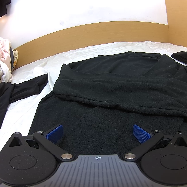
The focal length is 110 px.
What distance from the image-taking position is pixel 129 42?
0.826 metres

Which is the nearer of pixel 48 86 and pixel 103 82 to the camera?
pixel 103 82

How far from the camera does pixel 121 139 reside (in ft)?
0.408

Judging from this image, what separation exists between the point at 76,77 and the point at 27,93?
174mm

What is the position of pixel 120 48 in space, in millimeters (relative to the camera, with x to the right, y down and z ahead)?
(176, -298, 653)

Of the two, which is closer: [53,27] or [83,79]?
[83,79]

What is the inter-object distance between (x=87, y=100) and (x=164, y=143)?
0.146m

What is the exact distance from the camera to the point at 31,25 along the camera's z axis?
2.511ft

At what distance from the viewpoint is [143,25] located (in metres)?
0.781

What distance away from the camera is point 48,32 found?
0.829 metres

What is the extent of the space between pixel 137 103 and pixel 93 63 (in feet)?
0.942

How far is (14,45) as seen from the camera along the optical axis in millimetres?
838

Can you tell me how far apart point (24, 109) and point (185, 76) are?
17.09 inches

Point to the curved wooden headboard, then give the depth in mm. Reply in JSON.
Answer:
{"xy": [96, 31], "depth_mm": 826}

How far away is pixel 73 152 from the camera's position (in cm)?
12.5

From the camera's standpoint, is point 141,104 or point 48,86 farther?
point 48,86

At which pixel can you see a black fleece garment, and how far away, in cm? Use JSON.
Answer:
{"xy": [118, 89], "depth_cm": 20.5}

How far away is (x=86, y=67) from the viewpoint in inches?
14.72

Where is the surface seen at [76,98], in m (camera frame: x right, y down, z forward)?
(-0.033, 0.009, 0.207)
